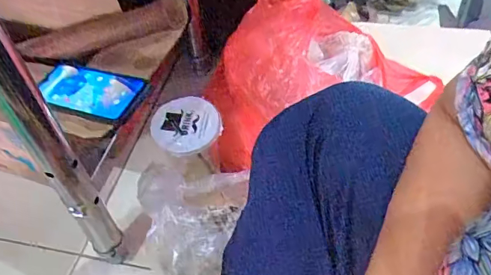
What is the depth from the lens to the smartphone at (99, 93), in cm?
60.2
